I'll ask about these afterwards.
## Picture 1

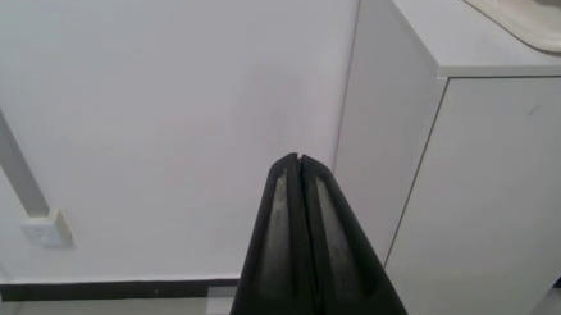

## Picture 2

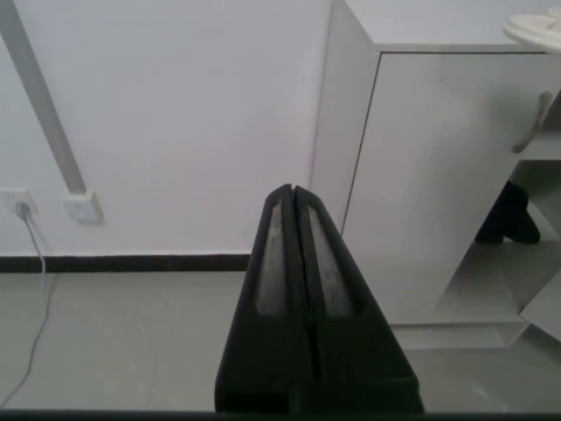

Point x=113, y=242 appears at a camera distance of 980 millimetres.
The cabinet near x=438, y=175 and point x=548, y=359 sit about 727 millimetres from each other.
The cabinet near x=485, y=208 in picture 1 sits 407 millimetres from the camera.
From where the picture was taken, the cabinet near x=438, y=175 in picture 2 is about 550 millimetres away.
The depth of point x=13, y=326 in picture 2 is 932 millimetres.
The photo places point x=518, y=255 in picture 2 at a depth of 901 millimetres.
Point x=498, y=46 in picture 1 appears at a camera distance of 333 millimetres.
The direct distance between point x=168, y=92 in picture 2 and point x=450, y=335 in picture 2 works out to 862 millimetres.
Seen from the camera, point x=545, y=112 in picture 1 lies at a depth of 335 millimetres.
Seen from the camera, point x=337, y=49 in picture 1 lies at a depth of 585 millimetres.
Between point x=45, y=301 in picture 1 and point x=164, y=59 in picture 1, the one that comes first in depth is point x=164, y=59 in picture 1.
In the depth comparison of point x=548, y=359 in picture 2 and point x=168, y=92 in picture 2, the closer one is point x=168, y=92 in picture 2.
